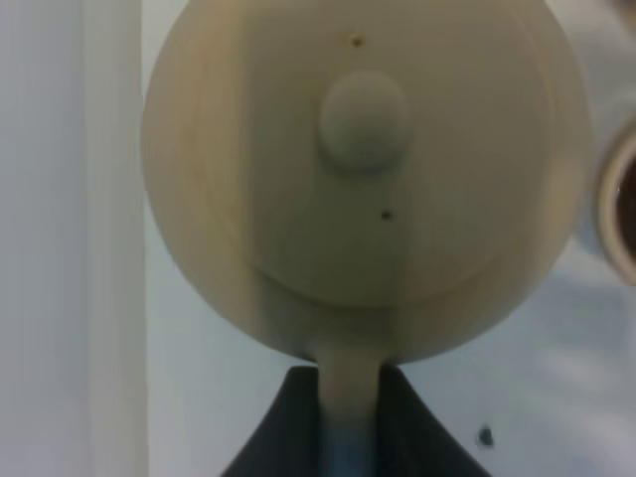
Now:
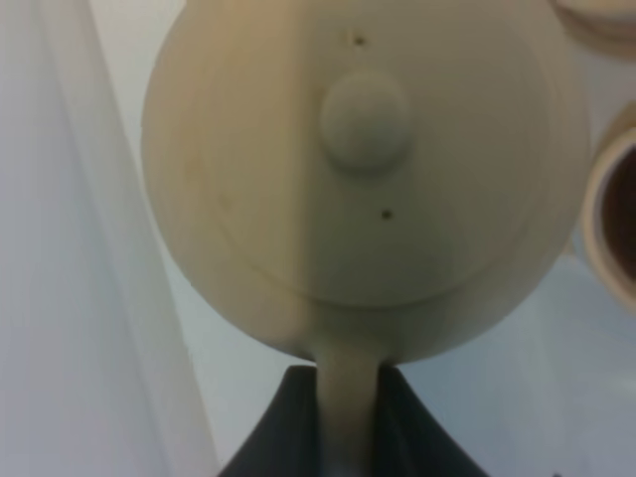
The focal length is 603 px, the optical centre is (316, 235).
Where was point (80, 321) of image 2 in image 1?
[34, 169]
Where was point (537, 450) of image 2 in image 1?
[471, 395]
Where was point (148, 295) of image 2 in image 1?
[113, 165]
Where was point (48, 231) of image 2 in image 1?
[28, 64]
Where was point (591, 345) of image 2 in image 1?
[557, 308]
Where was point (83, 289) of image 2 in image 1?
[47, 138]
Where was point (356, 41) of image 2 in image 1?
moved
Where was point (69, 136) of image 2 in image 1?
out of view
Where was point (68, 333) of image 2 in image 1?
[18, 177]
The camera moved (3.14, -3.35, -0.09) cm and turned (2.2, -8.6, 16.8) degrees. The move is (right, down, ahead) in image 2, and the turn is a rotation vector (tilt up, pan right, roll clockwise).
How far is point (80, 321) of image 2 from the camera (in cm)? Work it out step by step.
Same point in image 1: (34, 169)
Lens distortion: small
Without the rotation = (34, 169) rotated by (-2.2, 8.6, -16.8) degrees = (134, 262)
Shift in y = 262 - 321 = -59 px
Pixels from centre = 262 - 235 = 27 px
Depth = (focal length · move down - pixels from centre · move ahead) / shift = (603 · (-3.35) - 27 · (-0.09)) / (-59) = (-2020.05 - (-2.43)) / (-59) = -2017.62 / (-59) = 34.2 cm
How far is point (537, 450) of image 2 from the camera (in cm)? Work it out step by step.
Same point in image 1: (471, 395)
Lens distortion: small
Without the rotation = (471, 395) rotated by (-2.2, 8.6, -16.8) degrees = (620, 361)
Shift in y = 361 - 450 = -89 px
Pixels from centre = 361 - 235 = 126 px
Depth = (focal length · move down - pixels from centre · move ahead) / shift = (603 · (-3.35) - 126 · (-0.09)) / (-89) = (-2020.05 - (-11.34)) / (-89) = -2008.71 / (-89) = 22.6 cm
